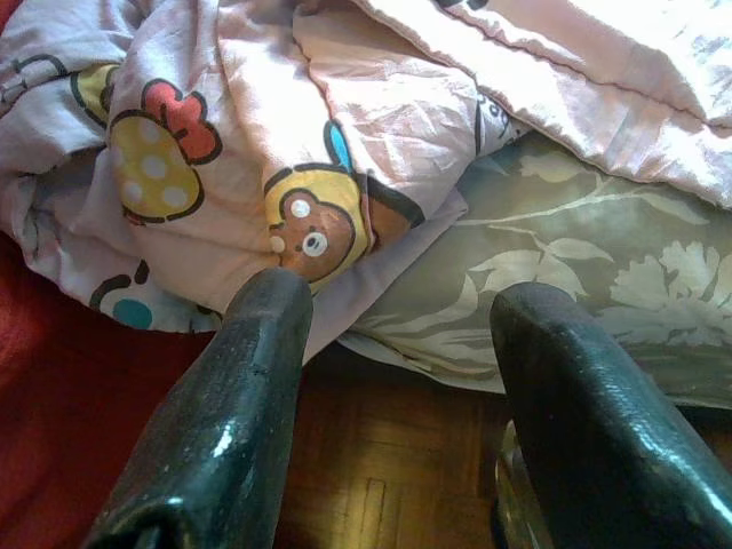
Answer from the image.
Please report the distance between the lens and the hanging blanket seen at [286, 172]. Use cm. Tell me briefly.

About 24.3 cm.

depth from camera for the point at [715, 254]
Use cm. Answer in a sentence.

I'd say 29.2 cm.

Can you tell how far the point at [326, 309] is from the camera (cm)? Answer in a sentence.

That's 32.4 cm.

